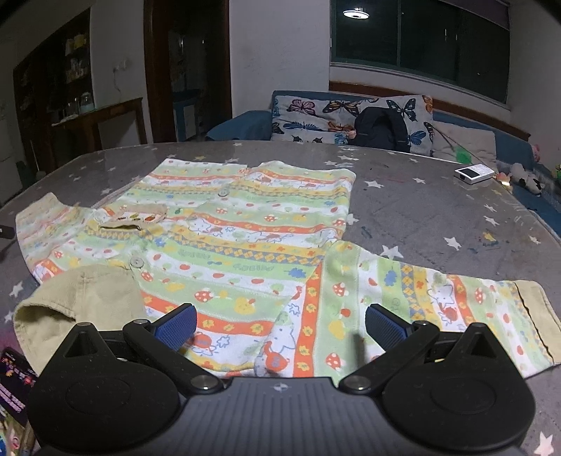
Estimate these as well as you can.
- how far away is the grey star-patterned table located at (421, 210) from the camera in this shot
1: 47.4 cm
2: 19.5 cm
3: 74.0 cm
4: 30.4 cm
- 4
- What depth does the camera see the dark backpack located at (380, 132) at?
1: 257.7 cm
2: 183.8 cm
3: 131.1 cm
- 3
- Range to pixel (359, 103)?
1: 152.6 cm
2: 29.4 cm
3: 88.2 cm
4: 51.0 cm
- 1
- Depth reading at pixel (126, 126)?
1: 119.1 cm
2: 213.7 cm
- 2
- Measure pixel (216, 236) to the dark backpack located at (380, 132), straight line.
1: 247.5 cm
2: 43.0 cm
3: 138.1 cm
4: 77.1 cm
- 3
